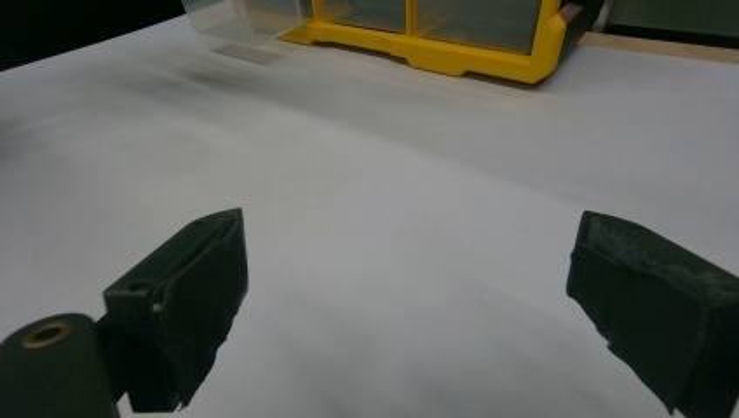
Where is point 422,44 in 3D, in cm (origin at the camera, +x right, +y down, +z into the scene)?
(4.9, -15.0, 34.6)

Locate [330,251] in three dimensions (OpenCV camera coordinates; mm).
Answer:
(-20, 23, 201)

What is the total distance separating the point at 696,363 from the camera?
0.06 meters

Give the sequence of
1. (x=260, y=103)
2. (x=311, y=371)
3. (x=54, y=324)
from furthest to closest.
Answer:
(x=260, y=103) → (x=311, y=371) → (x=54, y=324)

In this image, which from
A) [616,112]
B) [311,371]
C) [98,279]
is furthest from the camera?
[616,112]

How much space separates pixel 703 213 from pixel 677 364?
18.4 cm

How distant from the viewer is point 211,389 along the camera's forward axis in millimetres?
151

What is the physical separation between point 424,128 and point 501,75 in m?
0.09

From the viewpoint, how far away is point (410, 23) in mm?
350

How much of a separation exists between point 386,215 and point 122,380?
0.17m

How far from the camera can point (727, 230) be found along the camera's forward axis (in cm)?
18.8

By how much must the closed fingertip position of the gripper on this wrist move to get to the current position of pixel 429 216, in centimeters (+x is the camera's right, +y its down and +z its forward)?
(2.5, -0.2, 10.1)

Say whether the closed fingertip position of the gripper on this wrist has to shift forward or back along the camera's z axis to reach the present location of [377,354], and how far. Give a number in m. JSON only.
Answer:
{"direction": "forward", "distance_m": 0.044}

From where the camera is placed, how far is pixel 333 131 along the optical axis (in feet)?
0.96

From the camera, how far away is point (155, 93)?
0.38 metres

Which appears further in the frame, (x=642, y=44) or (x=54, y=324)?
(x=642, y=44)

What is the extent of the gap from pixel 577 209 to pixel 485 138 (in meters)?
0.09

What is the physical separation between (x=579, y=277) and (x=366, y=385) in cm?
9.5

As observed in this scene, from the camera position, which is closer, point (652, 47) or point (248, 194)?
point (248, 194)

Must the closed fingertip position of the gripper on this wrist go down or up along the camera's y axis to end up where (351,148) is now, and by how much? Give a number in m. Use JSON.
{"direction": "up", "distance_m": 0.049}

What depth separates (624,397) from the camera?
0.445 feet

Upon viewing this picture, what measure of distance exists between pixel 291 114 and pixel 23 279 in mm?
206

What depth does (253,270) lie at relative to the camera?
0.639 feet

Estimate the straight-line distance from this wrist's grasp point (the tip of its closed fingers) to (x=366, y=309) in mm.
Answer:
73

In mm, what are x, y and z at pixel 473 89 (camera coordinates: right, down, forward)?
(89, -101, 322)

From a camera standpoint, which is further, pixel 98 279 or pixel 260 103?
pixel 260 103

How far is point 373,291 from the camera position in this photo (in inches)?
7.08
